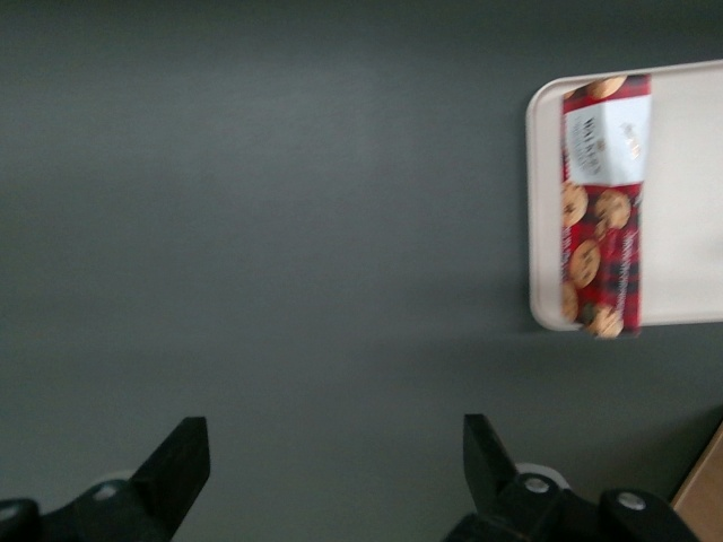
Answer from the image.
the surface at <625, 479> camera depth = 52.5 cm.
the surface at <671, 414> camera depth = 50.5 cm.
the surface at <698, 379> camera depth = 49.5 cm.
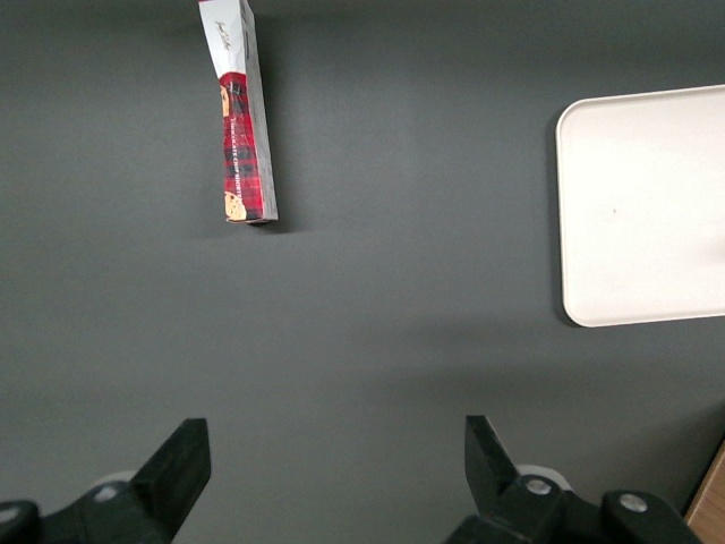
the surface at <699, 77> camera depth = 49.6 cm.
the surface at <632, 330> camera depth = 53.2 cm.
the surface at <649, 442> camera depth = 54.9 cm.
